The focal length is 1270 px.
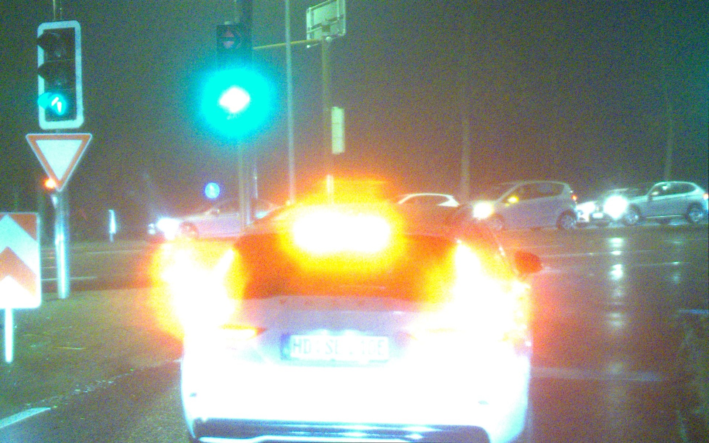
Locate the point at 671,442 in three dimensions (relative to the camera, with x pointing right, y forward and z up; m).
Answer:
(1.98, 7.85, -1.39)

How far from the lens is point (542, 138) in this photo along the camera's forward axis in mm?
66671

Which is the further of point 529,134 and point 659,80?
point 529,134

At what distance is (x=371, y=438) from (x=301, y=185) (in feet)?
84.6

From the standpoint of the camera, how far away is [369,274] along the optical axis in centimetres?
604

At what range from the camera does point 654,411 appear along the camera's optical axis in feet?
29.1

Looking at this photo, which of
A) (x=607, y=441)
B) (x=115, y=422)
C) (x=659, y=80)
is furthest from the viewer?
(x=659, y=80)

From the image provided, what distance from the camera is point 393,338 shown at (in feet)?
19.5

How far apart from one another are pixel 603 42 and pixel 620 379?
188 feet

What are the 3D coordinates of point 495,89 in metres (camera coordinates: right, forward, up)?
(5.70, 50.34, 5.05)

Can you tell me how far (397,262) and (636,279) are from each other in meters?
14.5

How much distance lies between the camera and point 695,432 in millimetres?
8290

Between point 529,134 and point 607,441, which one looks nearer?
point 607,441

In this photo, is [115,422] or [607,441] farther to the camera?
[115,422]

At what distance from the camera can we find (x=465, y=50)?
170 feet

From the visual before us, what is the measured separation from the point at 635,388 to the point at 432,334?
4379mm

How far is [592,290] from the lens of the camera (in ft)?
58.8

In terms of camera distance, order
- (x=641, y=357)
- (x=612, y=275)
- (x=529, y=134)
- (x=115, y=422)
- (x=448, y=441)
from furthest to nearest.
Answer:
(x=529, y=134)
(x=612, y=275)
(x=641, y=357)
(x=115, y=422)
(x=448, y=441)

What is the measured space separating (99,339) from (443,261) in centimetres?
666

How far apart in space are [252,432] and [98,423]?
2788 mm

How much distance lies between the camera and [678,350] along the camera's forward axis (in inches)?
472

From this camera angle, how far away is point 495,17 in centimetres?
5209

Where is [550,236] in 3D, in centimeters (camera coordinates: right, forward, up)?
(528, 3374, -52)
